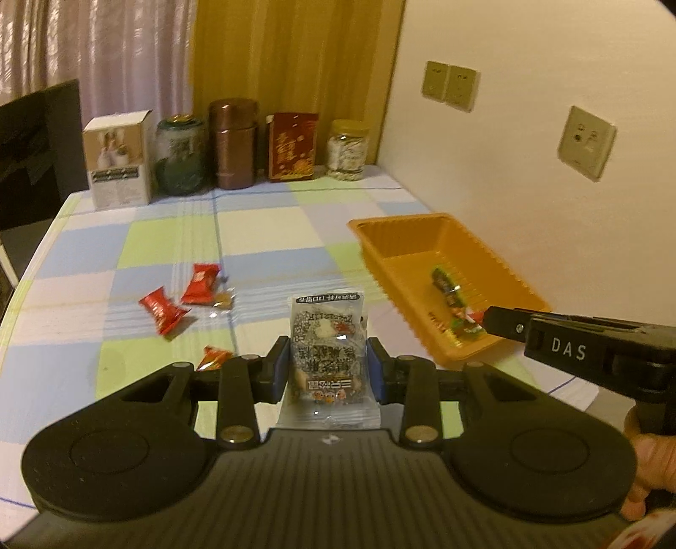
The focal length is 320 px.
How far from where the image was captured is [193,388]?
0.087 m

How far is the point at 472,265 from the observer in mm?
488

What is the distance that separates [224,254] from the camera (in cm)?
48.5

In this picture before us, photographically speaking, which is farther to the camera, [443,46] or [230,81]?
[230,81]

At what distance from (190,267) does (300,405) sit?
0.375 metres

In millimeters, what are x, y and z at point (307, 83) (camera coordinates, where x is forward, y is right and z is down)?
(664, -52, -440)

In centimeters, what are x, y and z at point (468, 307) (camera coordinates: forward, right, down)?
(40.6, 19.3, 5.5)

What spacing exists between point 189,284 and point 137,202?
1.010 feet

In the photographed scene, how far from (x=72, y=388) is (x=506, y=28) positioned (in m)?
0.838

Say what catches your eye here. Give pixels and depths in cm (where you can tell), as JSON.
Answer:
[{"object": "clear jar", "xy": [347, 150]}, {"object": "black chair", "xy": [38, 143]}, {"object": "tray", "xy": [380, 228], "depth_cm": 49.0}, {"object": "white box", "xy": [118, 162], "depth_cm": 49.6}, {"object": "green glass jar", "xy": [180, 158]}, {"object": "brown canister", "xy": [233, 143], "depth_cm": 60.4}]

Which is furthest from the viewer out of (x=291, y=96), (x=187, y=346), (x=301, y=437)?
(x=291, y=96)

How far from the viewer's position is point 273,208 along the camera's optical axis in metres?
0.617

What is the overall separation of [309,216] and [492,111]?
40.8 centimetres

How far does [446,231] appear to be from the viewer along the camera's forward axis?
53.5 centimetres

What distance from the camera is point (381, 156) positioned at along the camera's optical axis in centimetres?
84.6

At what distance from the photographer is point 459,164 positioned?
58.2 cm

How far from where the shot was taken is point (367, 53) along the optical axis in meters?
0.658
